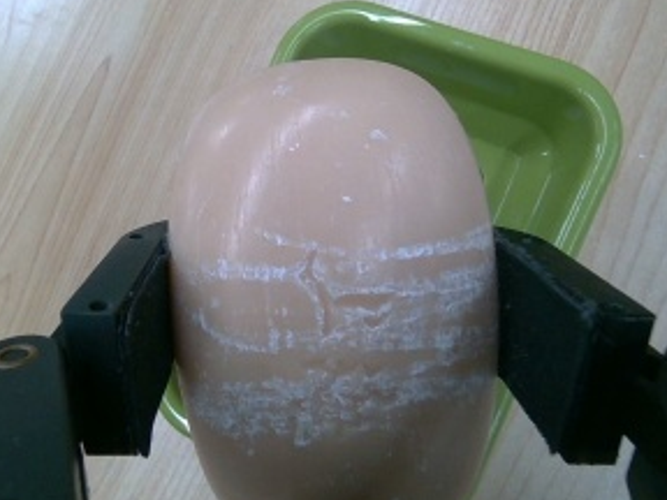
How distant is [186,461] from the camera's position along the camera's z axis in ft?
0.546

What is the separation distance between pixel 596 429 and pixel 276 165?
0.179 feet

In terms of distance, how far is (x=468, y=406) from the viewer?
7.8 cm

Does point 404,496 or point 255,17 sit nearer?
point 404,496

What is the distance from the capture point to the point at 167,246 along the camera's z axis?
3.16 inches

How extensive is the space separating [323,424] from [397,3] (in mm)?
148

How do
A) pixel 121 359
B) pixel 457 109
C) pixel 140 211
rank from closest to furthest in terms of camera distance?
1. pixel 121 359
2. pixel 457 109
3. pixel 140 211

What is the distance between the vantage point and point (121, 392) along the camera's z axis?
0.208ft

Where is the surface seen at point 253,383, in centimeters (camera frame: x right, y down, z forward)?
(-1.1, 1.9, 7.0)

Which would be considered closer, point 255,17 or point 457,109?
point 457,109

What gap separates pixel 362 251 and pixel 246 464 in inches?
1.43

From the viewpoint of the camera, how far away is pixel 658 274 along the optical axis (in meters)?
0.157

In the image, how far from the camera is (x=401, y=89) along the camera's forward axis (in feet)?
0.248

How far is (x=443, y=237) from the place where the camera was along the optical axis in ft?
0.233

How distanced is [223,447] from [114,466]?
0.396 ft

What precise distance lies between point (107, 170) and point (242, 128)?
12.8 centimetres

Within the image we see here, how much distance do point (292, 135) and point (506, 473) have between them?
13.4cm

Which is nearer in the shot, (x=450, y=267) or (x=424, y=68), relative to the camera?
(x=450, y=267)

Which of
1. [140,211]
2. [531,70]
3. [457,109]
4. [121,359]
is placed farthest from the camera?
[140,211]

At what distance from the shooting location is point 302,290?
6.7 cm

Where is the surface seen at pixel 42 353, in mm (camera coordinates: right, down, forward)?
(-39, 14, 63)

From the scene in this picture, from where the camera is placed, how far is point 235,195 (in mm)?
67

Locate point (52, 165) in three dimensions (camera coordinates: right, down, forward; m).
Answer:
(-0.106, -0.032, 0.179)
